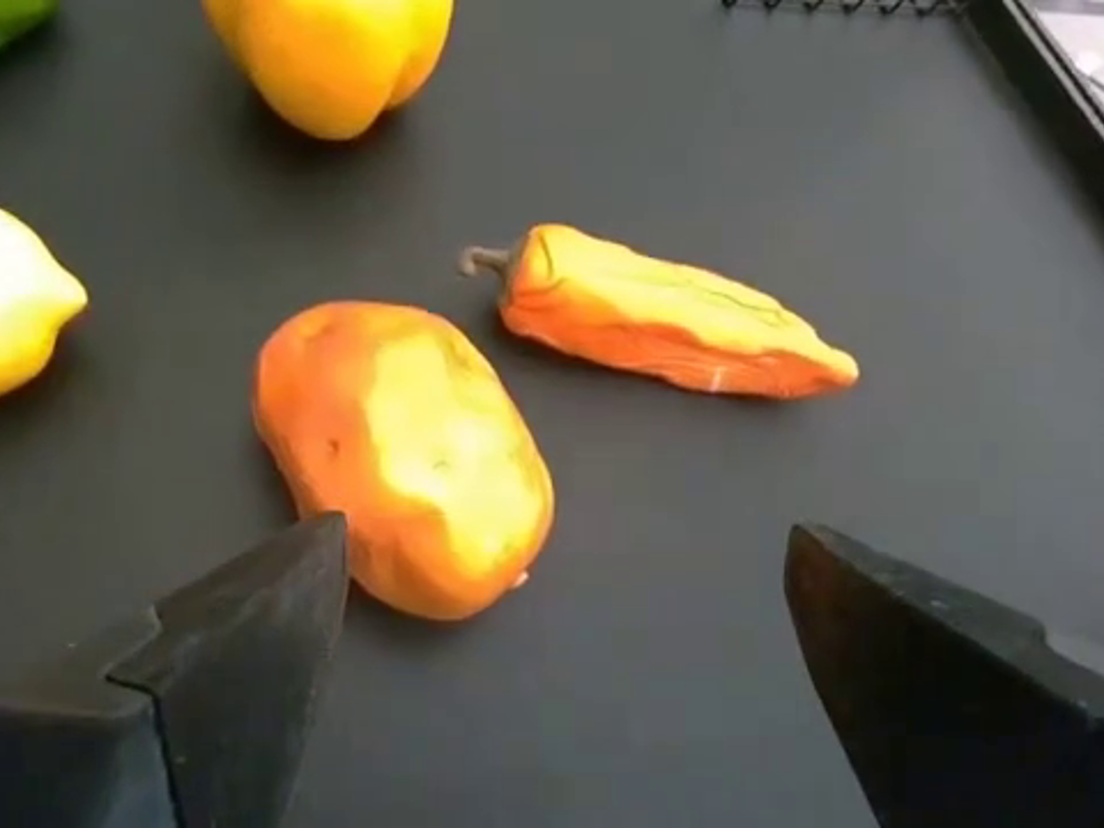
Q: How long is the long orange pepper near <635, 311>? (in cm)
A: 13.9 centimetres.
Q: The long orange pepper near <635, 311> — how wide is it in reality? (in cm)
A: 3.9 centimetres.
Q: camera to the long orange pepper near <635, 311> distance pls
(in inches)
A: 9.3 inches.
